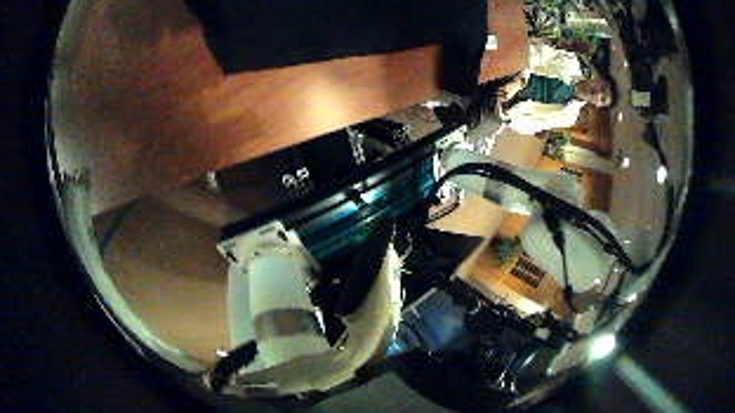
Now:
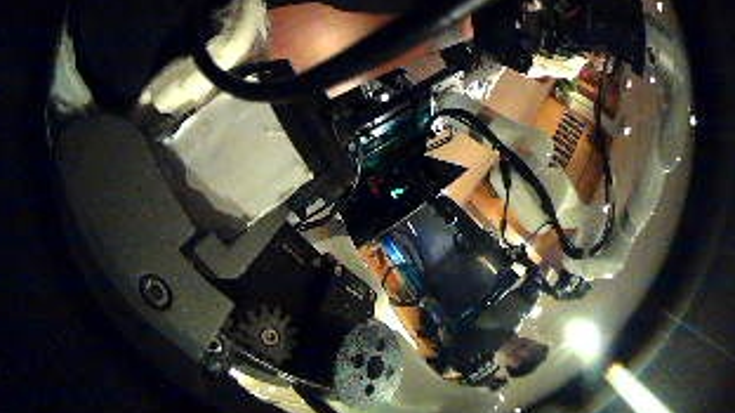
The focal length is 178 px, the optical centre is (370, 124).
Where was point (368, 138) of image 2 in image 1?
[358, 203]
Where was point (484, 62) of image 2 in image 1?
[483, 120]
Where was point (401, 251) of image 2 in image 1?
[398, 340]
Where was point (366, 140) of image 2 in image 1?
[355, 206]
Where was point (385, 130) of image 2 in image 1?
[378, 196]
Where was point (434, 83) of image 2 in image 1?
[437, 139]
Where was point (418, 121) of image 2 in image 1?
[418, 185]
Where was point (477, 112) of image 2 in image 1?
[491, 161]
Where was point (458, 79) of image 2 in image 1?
[462, 133]
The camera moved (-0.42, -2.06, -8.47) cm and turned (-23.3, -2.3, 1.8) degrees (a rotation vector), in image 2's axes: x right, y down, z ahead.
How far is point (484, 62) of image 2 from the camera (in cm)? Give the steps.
Match in image 1: (483, 120)
Lens distortion: too large to triangulate
Estimated depth ≈ 81.1 cm
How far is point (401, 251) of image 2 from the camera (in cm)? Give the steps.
Match in image 1: (398, 340)
Lens distortion: too large to triangulate
Estimated depth ≈ 68.4 cm
